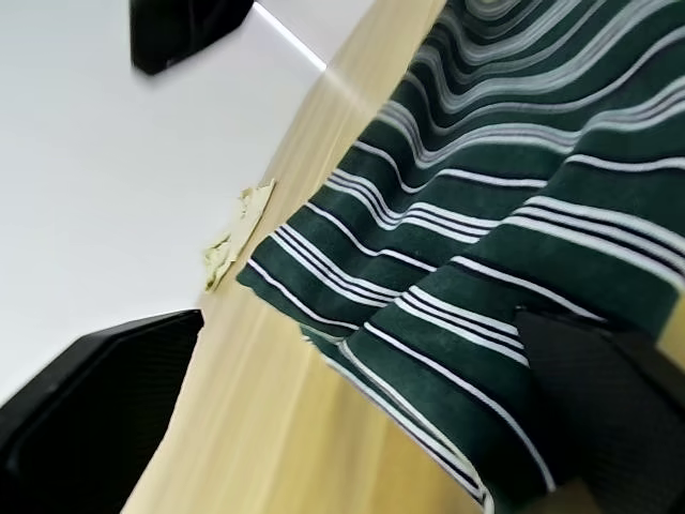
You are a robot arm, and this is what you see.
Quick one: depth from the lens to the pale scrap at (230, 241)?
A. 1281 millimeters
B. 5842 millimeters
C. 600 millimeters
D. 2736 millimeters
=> C.
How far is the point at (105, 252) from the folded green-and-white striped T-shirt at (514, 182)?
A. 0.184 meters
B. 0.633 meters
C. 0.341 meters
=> B.
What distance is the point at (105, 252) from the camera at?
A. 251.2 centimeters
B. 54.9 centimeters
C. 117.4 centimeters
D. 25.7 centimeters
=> B.
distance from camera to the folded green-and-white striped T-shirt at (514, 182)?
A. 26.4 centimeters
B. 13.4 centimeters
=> B.
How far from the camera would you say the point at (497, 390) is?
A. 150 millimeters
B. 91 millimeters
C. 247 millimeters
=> B.
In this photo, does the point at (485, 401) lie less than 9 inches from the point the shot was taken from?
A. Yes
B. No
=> A.
